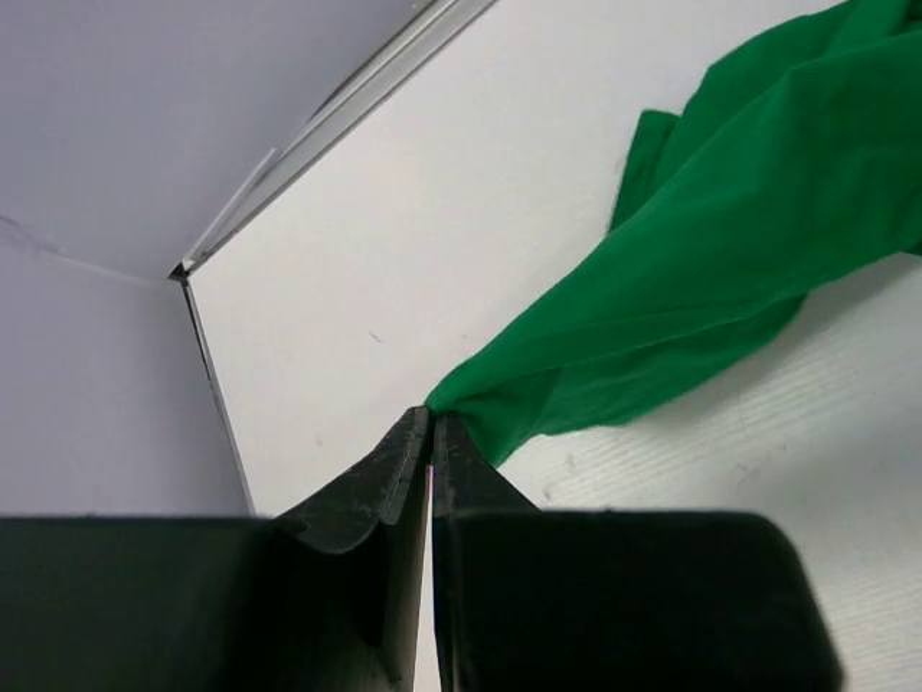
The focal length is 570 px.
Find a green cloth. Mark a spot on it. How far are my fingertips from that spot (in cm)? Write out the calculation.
Where the fingertips would meet: pixel (434, 419), depth ≈ 14.9 cm
Green cloth: pixel (782, 183), depth ≈ 21.1 cm
Ahead = object depth − fingertip depth = 21.1 − 14.9 = 6.2 cm
Right of the fingertips ≈ 13.0 cm
Down from the fingertips ≈ -8.2 cm
Straight-line distance = √(ahead² + right² + down²) = √(6.2² + 13.0² + (-8.2)²) = 16.6 cm
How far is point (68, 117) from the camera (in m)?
0.452
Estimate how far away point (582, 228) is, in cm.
40.2
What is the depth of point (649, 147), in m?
0.371
